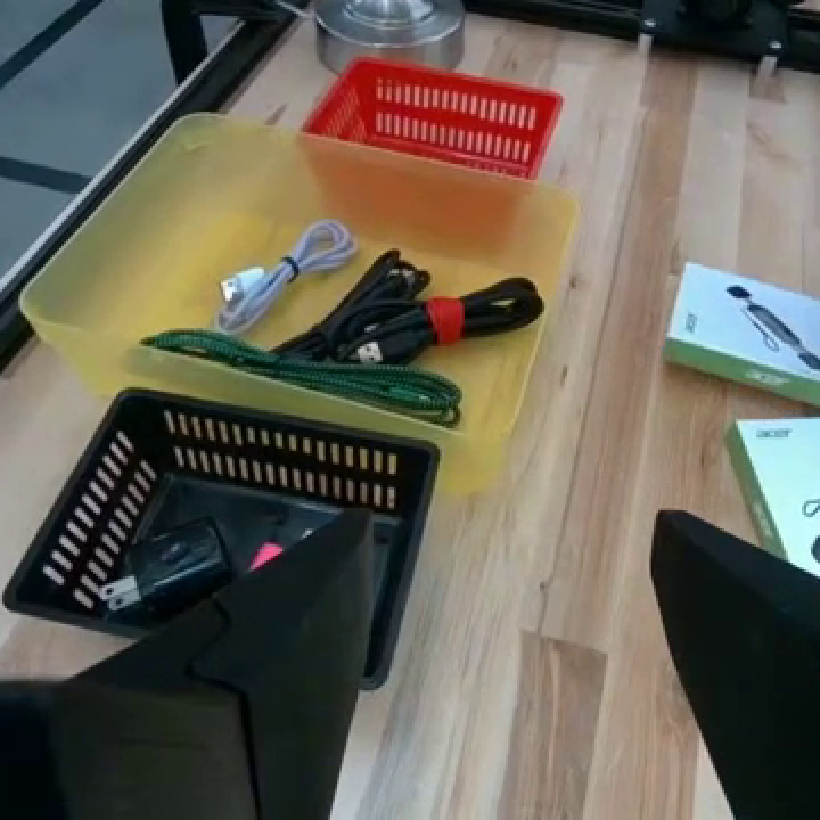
[request] If the robot was trying to centre the yellow bin near (210,208), did its aim overshoot to the left?
[reply] No.
[request] If I add a logo on one half, which half makes it overlap the part of the yellow bin near (210,208), left or right?
[reply] Left.
[request] If the black basket near (185,456) were slid sideways to the farther side edge of the photo, which edge would it reach, left or right?
[reply] Right.
